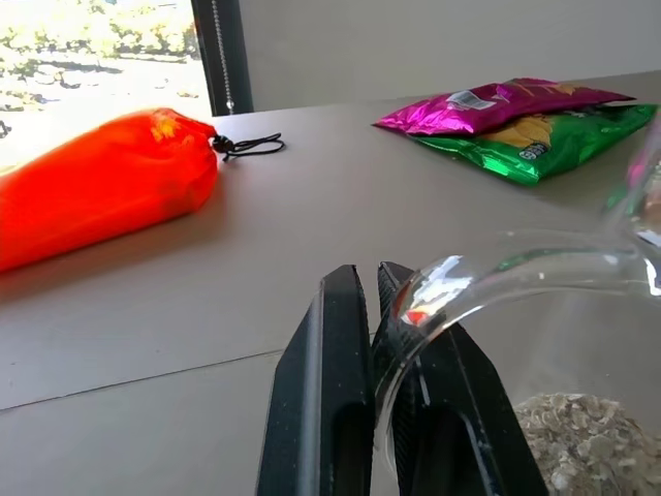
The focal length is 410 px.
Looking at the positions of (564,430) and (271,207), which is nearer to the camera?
(564,430)

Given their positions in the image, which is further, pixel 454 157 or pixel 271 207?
pixel 454 157

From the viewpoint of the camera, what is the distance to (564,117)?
35.1cm

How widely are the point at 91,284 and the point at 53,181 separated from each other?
0.239ft

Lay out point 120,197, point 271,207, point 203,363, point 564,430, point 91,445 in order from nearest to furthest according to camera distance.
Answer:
point 564,430, point 91,445, point 203,363, point 120,197, point 271,207

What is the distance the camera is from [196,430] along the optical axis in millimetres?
155

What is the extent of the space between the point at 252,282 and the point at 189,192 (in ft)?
0.311

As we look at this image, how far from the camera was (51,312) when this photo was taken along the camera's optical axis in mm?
214

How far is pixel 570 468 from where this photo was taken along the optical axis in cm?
11.3

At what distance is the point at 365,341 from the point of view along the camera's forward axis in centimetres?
6.6

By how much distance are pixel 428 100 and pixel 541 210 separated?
0.189 m

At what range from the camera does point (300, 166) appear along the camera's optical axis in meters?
0.365

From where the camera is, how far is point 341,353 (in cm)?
6.4

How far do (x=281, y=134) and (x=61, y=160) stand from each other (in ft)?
0.697

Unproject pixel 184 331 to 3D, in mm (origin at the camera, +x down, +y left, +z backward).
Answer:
(41, 72, -199)

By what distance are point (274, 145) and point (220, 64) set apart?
0.343m

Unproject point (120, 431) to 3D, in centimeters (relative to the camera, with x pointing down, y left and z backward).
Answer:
(7.1, 8.1, -15.6)

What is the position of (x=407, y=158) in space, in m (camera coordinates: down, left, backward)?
(-0.082, -0.070, -0.372)

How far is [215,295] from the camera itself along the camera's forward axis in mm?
221

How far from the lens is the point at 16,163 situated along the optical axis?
0.266 metres

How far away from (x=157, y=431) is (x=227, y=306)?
7.2 cm

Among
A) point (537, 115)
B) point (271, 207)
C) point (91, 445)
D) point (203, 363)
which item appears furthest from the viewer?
point (537, 115)

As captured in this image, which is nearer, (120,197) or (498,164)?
(120,197)
